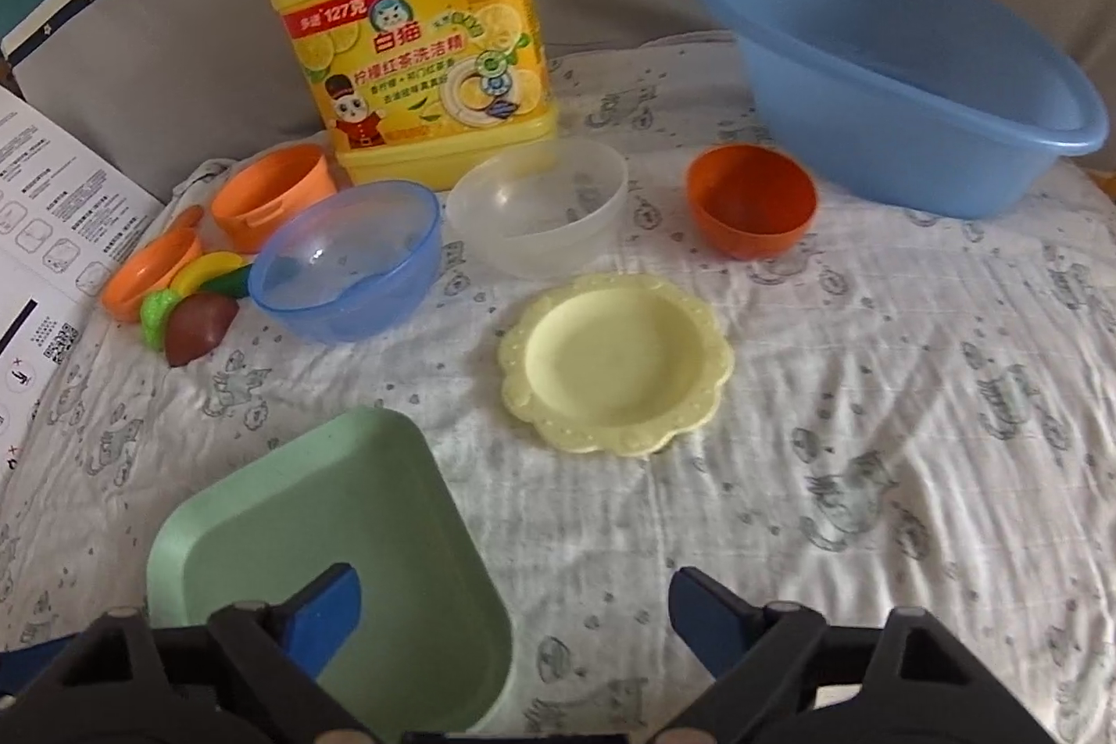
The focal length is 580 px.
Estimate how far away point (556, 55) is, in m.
0.378
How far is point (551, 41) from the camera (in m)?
0.378
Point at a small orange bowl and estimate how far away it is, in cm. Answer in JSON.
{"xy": [753, 202], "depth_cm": 26.2}
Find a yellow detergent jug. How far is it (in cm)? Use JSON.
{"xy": [410, 22], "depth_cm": 25.5}
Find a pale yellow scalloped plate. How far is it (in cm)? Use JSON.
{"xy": [618, 364], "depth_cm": 24.1}
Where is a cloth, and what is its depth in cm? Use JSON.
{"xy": [910, 434], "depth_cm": 19.2}
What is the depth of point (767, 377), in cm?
22.3
